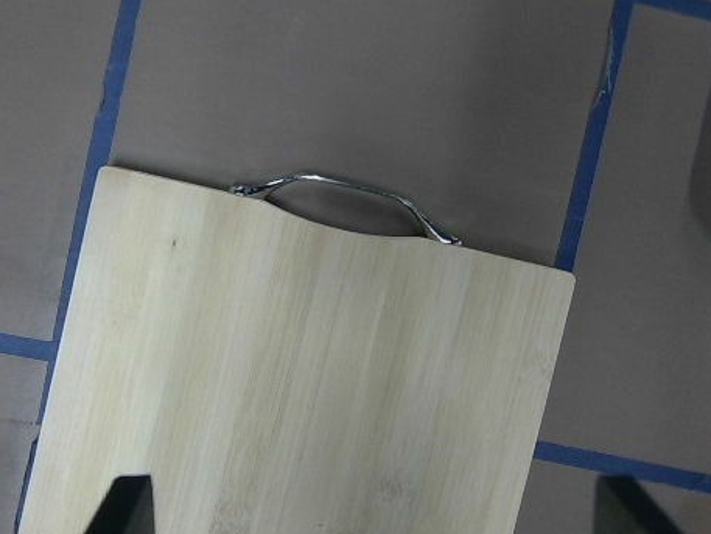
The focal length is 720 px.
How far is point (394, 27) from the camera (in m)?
0.36
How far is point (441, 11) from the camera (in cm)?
36.3
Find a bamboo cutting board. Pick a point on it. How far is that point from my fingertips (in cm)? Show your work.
Where the fingertips would meet: at (368, 495), depth ≈ 16.0 cm
Bamboo cutting board: at (308, 407), depth ≈ 35.8 cm
Ahead = object depth − fingertip depth = 35.8 − 16.0 = 19.8 cm
Right of the fingertips ≈ -1.4 cm
Down from the fingertips ≈ 2.7 cm
Distance = √(ahead² + right² + down²) = √(19.8² + (-1.4)² + 2.7²) = 20.0 cm
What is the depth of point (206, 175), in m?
0.36
